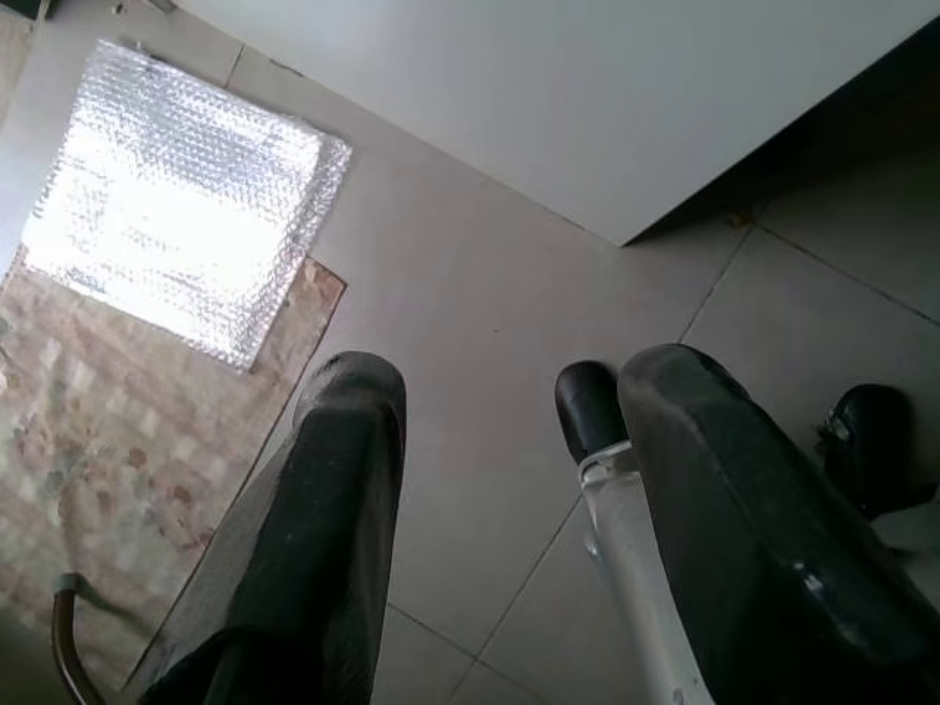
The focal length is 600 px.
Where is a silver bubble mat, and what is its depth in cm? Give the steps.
Position in the image: (178, 221)
Edge pixels: (128, 313), (226, 93)
Size in pixels = √((226 - 128)² + (313 - 93)²) = 241 px
Real size ≈ 28.9 cm
Distance = focal length × real size / size in pixels = 600 × 28.9 / 241 = 72.0 cm
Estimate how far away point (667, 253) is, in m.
0.639
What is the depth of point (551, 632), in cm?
70.1
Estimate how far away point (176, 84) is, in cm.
68.4
